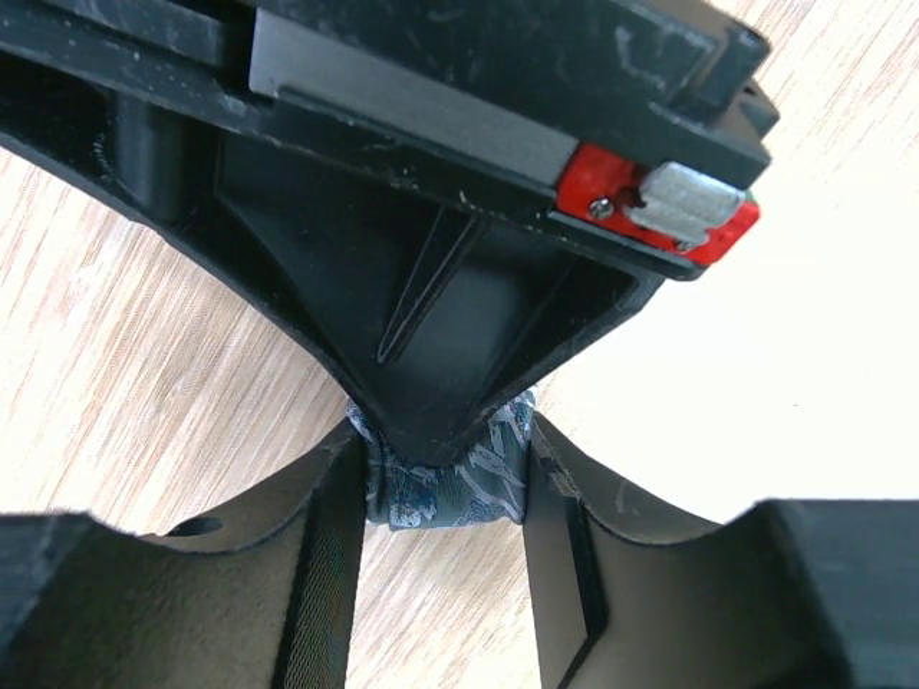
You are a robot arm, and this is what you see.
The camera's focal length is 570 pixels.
Q: Estimate depth: the fabric at (483,488).
(A) 0.24 m
(B) 0.13 m
(C) 0.43 m
A: B
